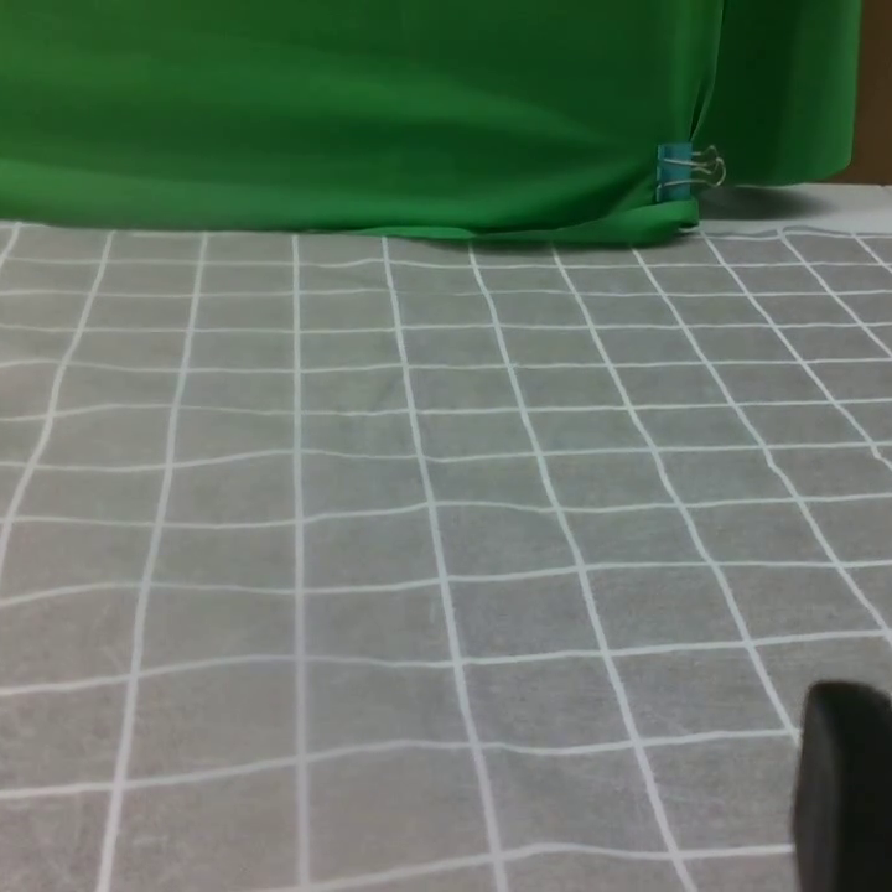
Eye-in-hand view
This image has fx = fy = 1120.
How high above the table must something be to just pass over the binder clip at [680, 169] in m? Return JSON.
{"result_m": 0.047}
